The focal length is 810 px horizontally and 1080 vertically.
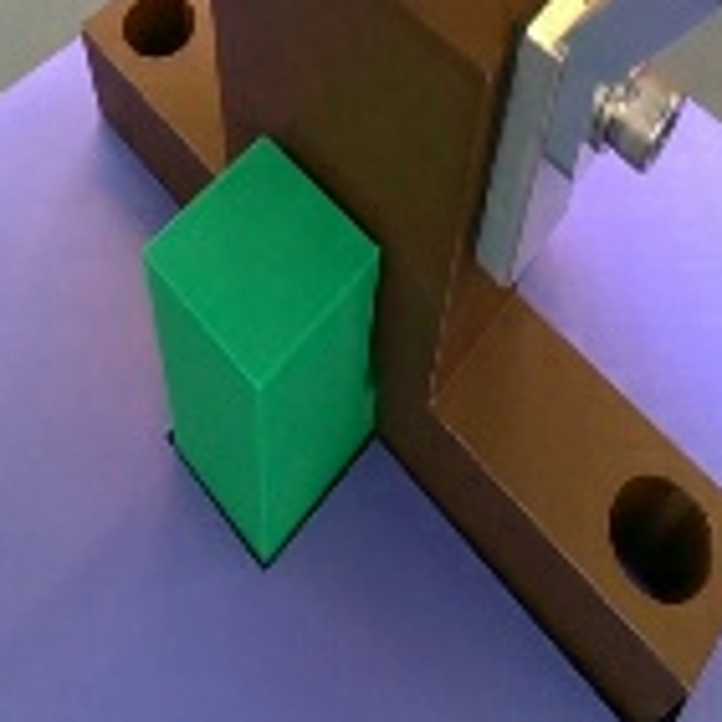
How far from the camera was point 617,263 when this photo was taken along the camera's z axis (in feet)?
0.705

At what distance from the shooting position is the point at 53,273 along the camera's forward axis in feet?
0.653

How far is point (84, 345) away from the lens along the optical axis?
191mm

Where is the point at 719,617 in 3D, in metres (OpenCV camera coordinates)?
(0.070, 0.037, 0.164)

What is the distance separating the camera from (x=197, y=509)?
178 mm

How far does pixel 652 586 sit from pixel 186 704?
4.28 inches

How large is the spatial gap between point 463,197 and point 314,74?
0.112ft

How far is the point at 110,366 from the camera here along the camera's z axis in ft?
0.623

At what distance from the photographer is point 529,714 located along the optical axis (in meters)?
0.167

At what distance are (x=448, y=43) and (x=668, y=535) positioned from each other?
0.362 feet

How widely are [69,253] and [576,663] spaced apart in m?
0.140

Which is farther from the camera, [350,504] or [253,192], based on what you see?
[350,504]

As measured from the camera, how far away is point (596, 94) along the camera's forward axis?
10.9 centimetres

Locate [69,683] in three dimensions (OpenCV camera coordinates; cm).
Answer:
(-5.8, 4.8, 16.1)

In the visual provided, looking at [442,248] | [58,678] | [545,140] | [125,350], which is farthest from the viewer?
[125,350]

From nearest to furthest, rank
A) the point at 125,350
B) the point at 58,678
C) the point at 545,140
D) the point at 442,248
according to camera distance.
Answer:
the point at 545,140
the point at 442,248
the point at 58,678
the point at 125,350

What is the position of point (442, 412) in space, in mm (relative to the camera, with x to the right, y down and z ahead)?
(17, 8, 176)

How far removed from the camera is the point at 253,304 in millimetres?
136

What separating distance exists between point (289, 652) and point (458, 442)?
48mm

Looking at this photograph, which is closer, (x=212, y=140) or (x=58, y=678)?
(x=58, y=678)

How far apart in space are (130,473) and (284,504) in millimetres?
39

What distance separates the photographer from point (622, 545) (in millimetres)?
200
